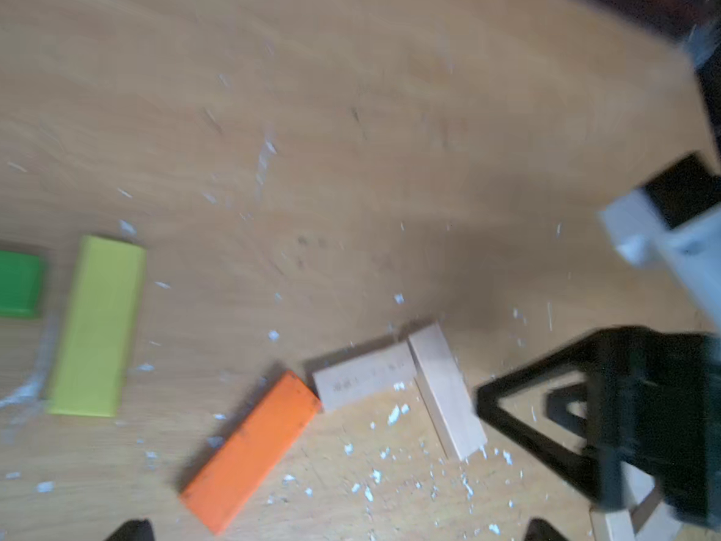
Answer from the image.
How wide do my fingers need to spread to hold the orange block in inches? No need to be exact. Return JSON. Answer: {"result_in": 1}
